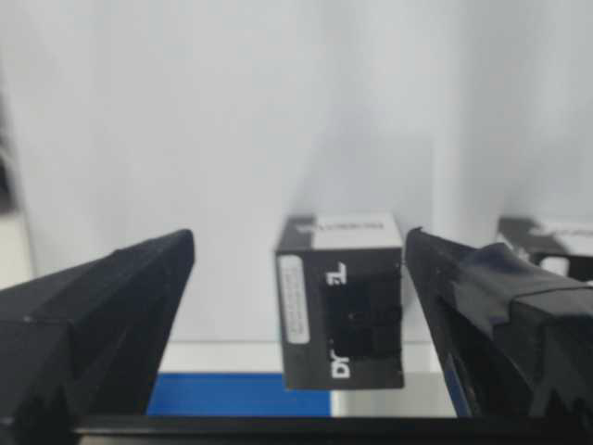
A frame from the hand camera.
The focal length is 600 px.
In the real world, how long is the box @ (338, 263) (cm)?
about 7.3 cm
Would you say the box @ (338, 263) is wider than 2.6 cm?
yes
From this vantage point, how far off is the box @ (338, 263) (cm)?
about 22.3 cm
